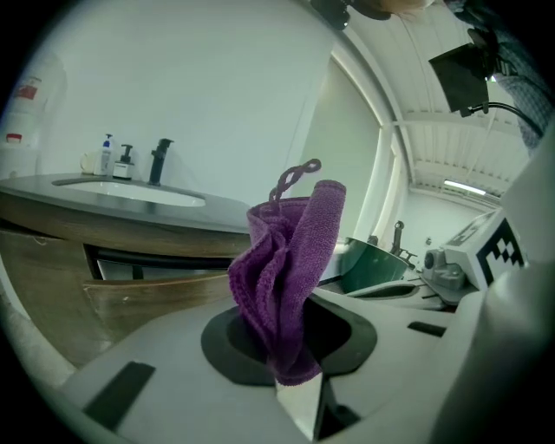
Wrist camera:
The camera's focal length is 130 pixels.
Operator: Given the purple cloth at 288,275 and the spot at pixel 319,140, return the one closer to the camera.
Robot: The purple cloth at 288,275
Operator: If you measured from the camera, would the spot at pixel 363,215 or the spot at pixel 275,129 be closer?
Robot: The spot at pixel 275,129
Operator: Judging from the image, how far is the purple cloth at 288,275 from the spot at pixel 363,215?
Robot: 233.1 centimetres
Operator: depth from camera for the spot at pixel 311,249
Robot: 7.4 centimetres
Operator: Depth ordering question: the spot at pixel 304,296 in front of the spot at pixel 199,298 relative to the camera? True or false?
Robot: True
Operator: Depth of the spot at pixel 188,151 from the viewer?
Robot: 47.8 centimetres
